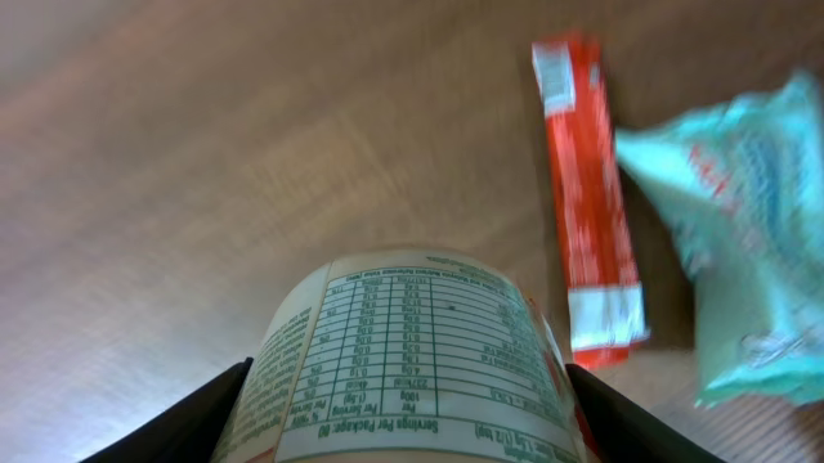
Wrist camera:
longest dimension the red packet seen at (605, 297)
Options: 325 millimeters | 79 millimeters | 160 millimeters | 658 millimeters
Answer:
160 millimeters
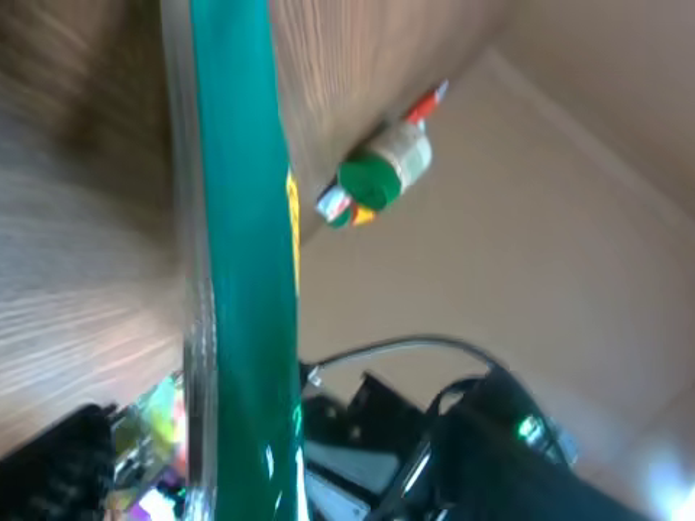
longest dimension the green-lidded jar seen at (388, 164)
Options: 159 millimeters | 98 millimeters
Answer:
98 millimeters
